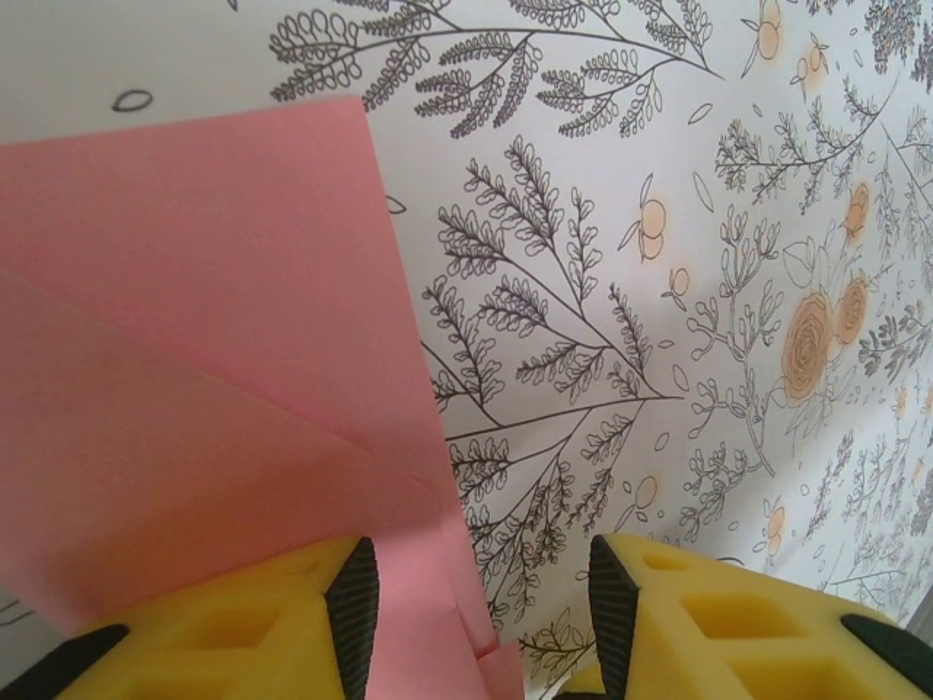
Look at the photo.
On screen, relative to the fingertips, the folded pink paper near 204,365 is higher.
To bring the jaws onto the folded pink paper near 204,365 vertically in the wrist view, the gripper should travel 1.5 in up.
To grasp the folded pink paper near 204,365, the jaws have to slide left.
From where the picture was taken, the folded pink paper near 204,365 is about 2.9 in away.
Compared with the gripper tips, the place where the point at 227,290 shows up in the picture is higher.
